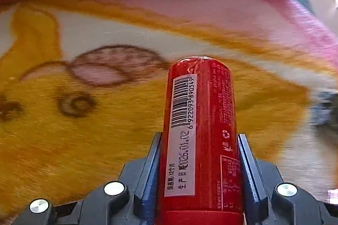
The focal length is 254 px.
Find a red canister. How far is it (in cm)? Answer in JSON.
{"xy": [200, 151], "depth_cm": 9.5}
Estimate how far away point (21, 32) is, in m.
0.195
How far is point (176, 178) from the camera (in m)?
0.090
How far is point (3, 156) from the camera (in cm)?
11.8
